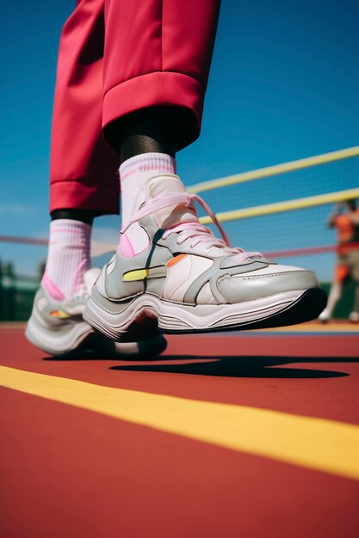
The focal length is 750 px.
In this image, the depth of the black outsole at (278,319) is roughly 80.6 centimeters.
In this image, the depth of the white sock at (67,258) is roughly 120.8 centimeters.
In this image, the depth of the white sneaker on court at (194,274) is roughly 87.5 centimeters.
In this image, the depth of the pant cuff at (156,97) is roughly 90.6 centimeters.
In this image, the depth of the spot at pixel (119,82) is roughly 93.3 centimeters.
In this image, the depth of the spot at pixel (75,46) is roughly 120.5 centimeters.
